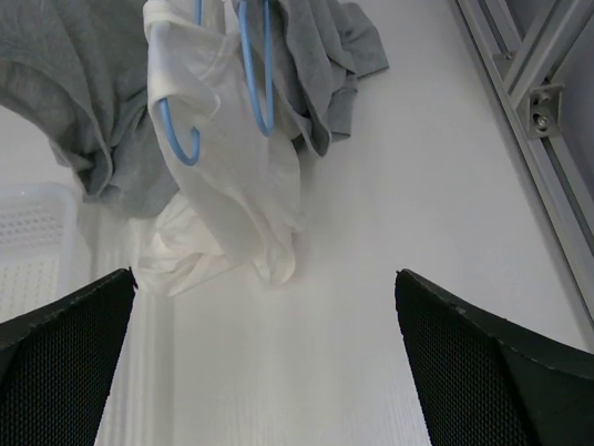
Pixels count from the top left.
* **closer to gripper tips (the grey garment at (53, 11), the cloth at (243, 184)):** cloth
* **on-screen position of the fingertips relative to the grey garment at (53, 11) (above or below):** below
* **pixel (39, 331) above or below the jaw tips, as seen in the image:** below
